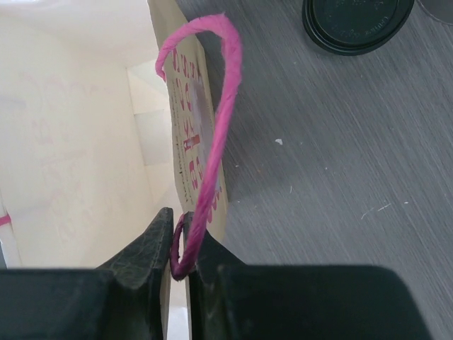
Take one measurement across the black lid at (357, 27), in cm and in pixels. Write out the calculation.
Physical size ≈ 8.0 cm
Edge pixels: (304, 27), (400, 27)
Size in pixels = 400 - 304 = 96 px
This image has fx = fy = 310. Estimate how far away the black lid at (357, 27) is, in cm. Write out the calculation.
Depth = focal length * physical size / size in pixels = 310 * 8.0 / 96 = 25.8 cm
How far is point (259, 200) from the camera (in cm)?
41.8
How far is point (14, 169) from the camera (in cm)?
23.0
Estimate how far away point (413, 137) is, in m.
0.362
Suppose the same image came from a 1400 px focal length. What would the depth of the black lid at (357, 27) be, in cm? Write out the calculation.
Depth = focal length * physical size / size in pixels = 1400 * 8.0 / 96 = 116.7 cm
